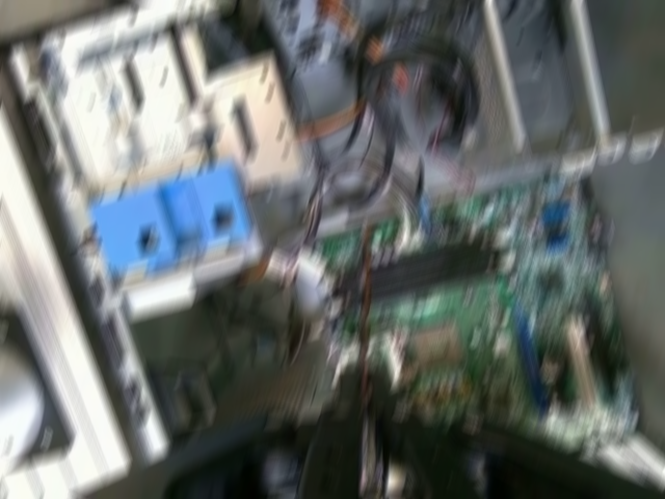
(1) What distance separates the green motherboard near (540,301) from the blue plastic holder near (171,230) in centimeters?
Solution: Around 30.8 cm, point to point.
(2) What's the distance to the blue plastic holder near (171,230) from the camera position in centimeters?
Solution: That's 21.6 cm.
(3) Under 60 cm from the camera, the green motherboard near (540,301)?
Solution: Yep
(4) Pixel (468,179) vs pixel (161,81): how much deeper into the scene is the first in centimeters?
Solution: 14.4 cm more distance.
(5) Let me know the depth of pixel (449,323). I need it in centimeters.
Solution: I'd say 36.4 cm.
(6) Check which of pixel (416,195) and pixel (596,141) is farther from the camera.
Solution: Pixel (416,195) is the farther one.
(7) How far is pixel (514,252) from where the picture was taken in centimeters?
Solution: Roughly 35.2 cm from the viewpoint.
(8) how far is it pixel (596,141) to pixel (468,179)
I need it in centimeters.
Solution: That's roughly 14.8 cm.
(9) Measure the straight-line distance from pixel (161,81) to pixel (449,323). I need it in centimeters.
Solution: Roughly 28.8 cm.
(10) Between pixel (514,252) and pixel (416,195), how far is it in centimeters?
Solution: Just about 10.8 cm.
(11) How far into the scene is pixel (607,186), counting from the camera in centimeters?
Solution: The camera is 32.3 cm from pixel (607,186).
